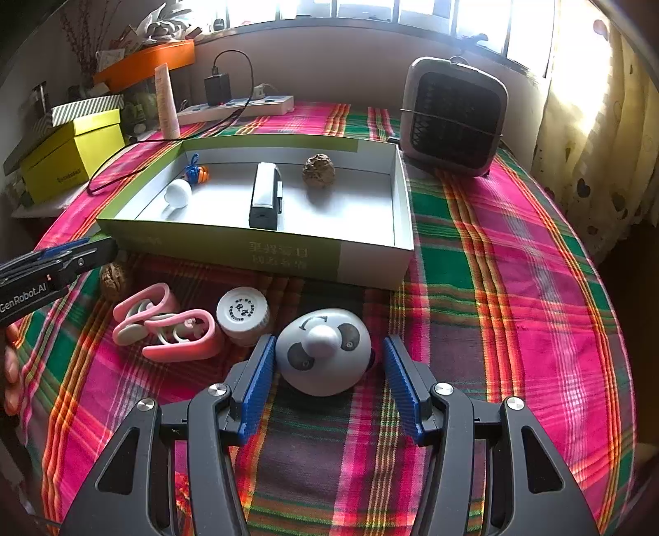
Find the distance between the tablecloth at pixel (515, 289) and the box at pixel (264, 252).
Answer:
Somewhere around 18 cm.
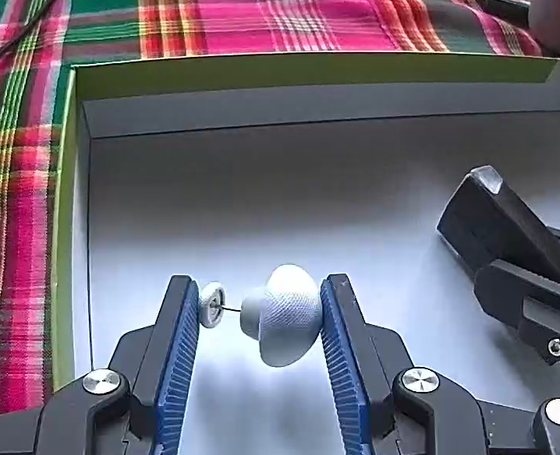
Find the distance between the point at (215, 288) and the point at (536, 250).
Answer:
Somewhere around 10 cm.
